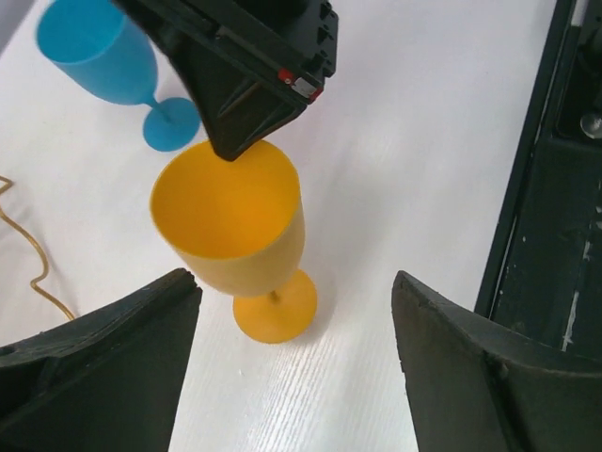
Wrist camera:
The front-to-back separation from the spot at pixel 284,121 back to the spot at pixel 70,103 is 337 mm.
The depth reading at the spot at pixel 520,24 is 465 mm.
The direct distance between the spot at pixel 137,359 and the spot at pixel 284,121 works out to 139 mm.
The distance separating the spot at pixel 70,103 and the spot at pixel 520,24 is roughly 568 mm.
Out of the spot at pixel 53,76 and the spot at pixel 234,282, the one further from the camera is the spot at pixel 53,76.
